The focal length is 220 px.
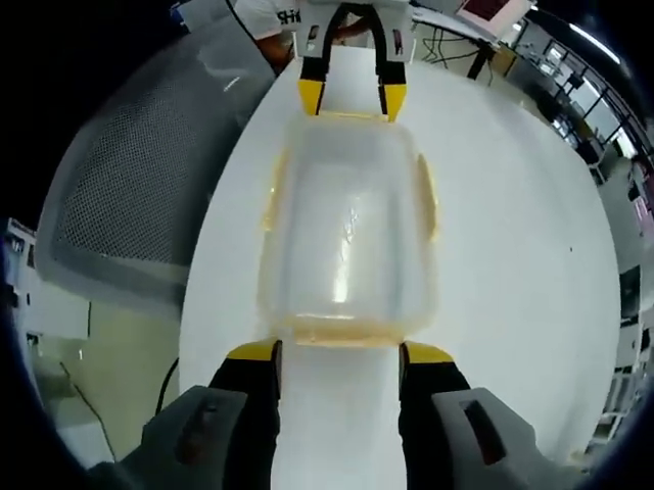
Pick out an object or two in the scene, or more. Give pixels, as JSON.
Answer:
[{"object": "chair", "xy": [133, 204]}]

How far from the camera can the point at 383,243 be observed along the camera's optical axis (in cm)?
20.6

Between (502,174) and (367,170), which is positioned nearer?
(367,170)

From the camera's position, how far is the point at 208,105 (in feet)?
0.712

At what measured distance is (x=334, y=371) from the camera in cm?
16.9

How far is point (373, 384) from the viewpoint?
0.544 feet

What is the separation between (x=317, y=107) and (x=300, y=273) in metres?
0.152

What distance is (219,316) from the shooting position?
0.584ft

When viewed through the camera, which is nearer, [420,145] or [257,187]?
[257,187]

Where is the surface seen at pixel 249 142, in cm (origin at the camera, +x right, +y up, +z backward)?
(-11.2, 13.9, -24.4)

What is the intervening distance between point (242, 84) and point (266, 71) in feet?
0.223

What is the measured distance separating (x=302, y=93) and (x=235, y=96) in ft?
0.648

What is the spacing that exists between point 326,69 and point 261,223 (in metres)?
0.159

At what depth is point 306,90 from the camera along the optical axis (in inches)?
5.88

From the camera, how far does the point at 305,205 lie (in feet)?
0.707

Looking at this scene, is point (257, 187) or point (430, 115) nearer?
point (257, 187)

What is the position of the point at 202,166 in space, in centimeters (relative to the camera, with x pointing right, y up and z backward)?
(-17.9, 11.0, -23.8)

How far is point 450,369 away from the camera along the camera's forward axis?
7.0 cm
